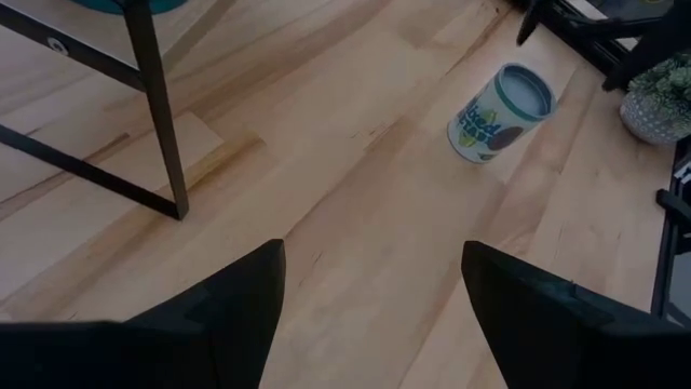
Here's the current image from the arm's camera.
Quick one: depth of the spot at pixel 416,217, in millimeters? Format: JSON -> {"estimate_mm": 328}
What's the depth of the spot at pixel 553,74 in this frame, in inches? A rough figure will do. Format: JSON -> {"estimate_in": 20}
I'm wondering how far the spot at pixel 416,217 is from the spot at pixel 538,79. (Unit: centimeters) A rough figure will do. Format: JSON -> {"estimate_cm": 18}
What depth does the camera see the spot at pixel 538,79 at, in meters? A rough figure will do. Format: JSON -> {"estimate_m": 0.34}
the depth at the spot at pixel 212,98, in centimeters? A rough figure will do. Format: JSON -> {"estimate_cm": 31}
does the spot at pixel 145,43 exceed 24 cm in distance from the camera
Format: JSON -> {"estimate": false}
